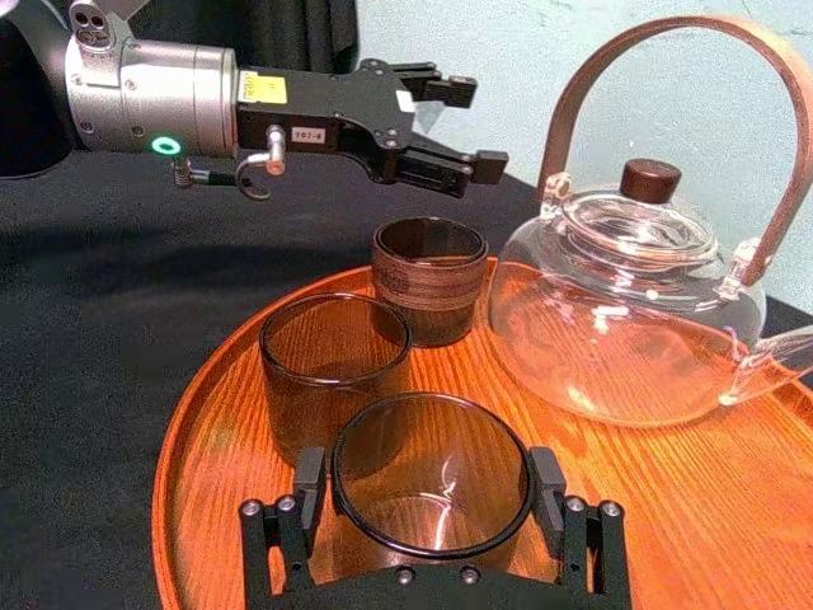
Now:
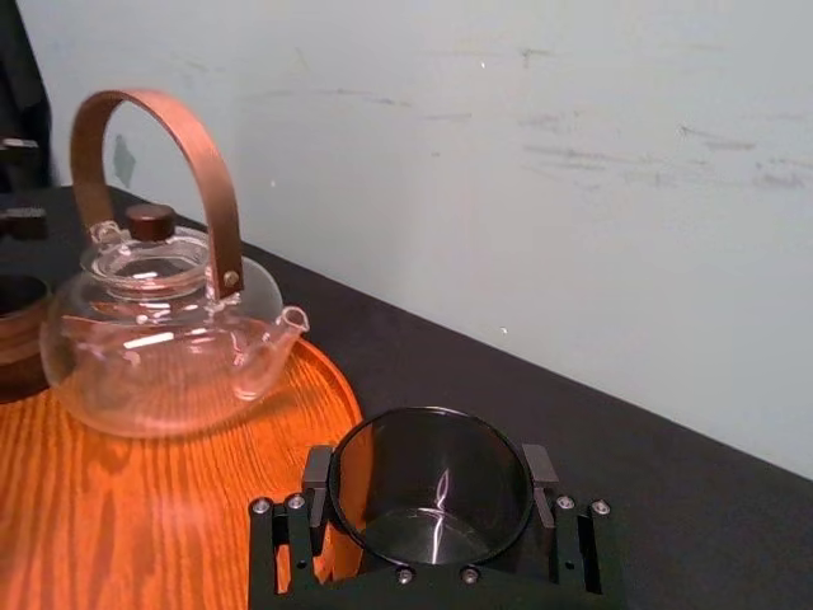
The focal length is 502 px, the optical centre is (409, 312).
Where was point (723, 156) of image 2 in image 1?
out of view
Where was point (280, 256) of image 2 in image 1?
hidden
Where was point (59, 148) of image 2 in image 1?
hidden
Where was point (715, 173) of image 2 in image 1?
out of view
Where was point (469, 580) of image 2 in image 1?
on the gripper
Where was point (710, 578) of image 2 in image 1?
out of view
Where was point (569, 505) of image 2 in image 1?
on the gripper
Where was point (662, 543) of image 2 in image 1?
out of view
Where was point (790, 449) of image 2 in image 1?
out of view
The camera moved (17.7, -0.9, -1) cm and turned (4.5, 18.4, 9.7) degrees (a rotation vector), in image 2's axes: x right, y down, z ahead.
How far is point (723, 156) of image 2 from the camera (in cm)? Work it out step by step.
In image 1: out of view, so can't triangulate
Estimated depth ~ 28.7 cm
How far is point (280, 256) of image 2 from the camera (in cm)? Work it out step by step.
In image 1: hidden, so can't triangulate
Estimated depth ~ 58.2 cm
